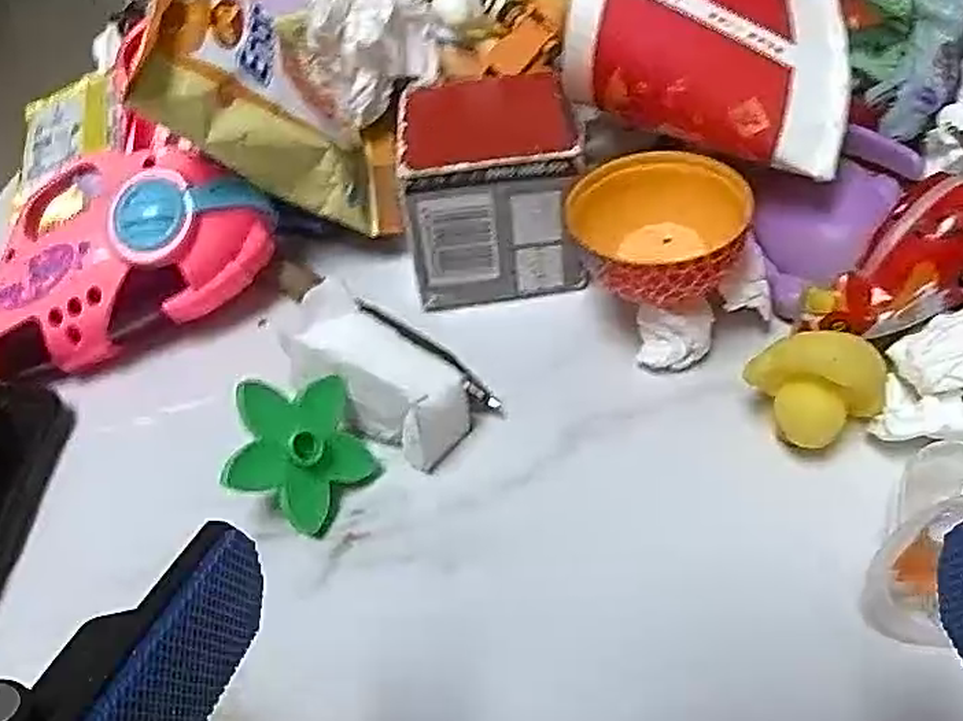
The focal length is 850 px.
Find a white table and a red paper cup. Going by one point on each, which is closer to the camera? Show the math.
White table: at (598, 643), depth ≈ 17.5 cm
Red paper cup: at (709, 52), depth ≈ 22.5 cm
Comparison: 17.5 < 22.5
Answer: white table
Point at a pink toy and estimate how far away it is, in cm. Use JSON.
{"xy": [118, 261], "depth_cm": 22.2}
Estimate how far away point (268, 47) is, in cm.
23.8
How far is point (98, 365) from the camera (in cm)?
23.7
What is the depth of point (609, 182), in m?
0.237
